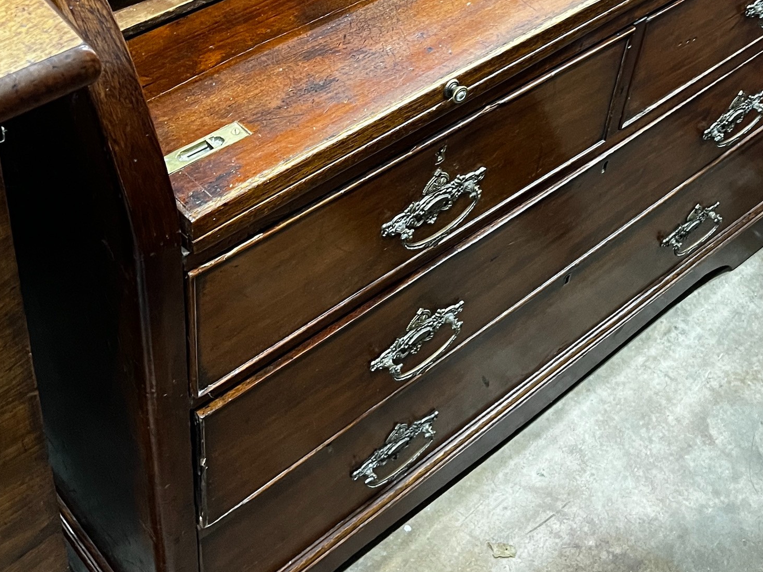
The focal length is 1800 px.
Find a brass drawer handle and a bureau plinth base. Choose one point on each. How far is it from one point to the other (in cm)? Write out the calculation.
Brass drawer handle: at (435, 207), depth ≈ 209.0 cm
Bureau plinth base: at (396, 507), depth ≈ 243.2 cm
Difference in the image plane ≈ 43.9 cm
Depth difference = 243.2 − 209.0 = 34.2 cm
Total distance = √(difference in the image plane² + depth difference²) = √(43.9² + 34.2²) = 55.6 cm
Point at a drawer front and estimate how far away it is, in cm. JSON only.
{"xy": [489, 276], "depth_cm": 230.2}
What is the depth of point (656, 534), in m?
2.59
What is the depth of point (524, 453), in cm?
266.8
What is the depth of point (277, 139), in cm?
186.8
